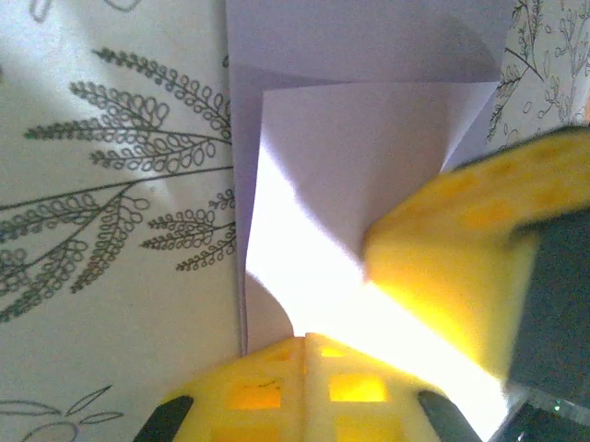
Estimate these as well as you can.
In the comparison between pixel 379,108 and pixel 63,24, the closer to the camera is pixel 63,24.
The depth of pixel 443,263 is 76 millimetres.
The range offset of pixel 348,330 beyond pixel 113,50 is 58 millimetres.
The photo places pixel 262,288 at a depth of 79 millimetres.
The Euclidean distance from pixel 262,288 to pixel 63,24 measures 57 millimetres.
